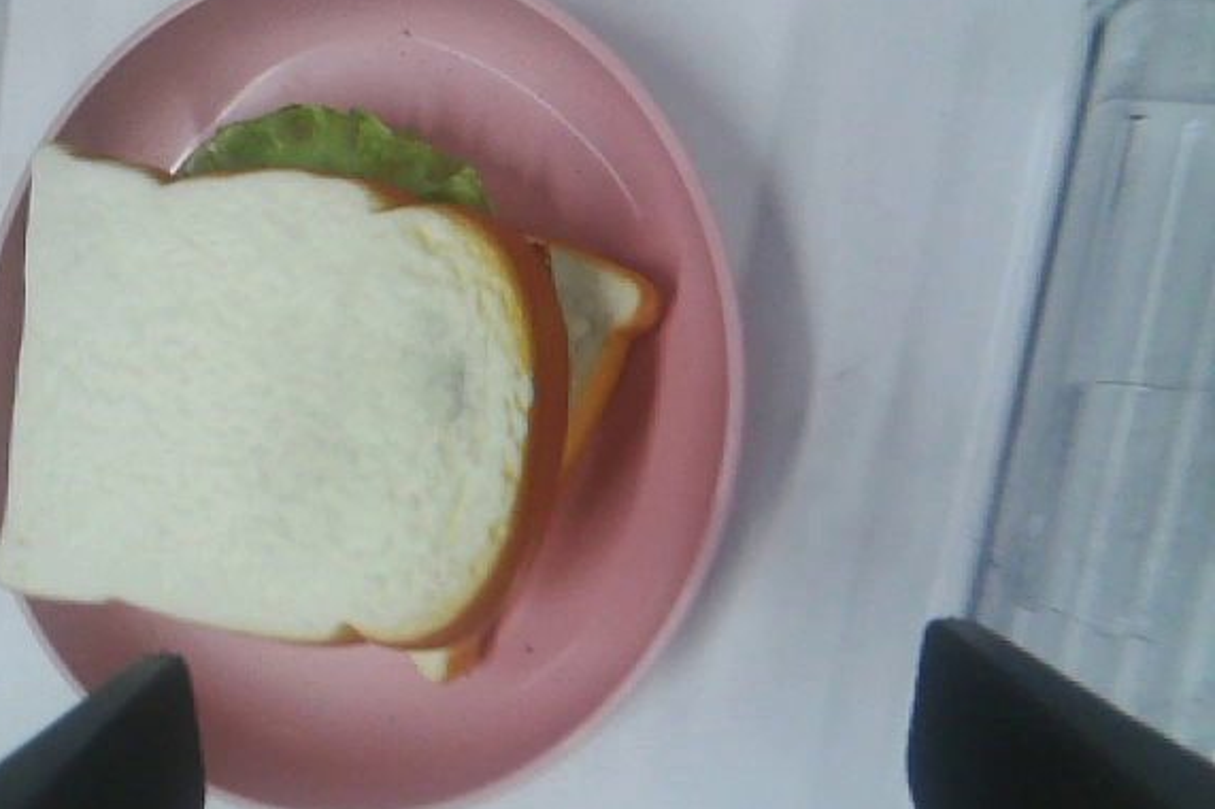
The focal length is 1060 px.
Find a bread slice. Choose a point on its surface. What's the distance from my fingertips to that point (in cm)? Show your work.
Where the fingertips would meet: pixel (535, 715), depth ≈ 12.0 cm
Bread slice: pixel (290, 401), depth ≈ 23.0 cm
Forward = object depth − fingertip depth = 23.0 − 12.0 = 11.0 cm
Right of the fingertips ≈ -5.3 cm
Down from the fingertips ≈ -3.9 cm
Straight-line distance = √(forward² + right² + down²) = √(11.0² + (-5.3)² + (-3.9)²) = 12.8 cm
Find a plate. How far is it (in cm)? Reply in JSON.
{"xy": [460, 56], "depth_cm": 26.1}
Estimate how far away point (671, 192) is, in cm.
23.6
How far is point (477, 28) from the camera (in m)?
0.25
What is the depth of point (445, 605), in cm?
22.1
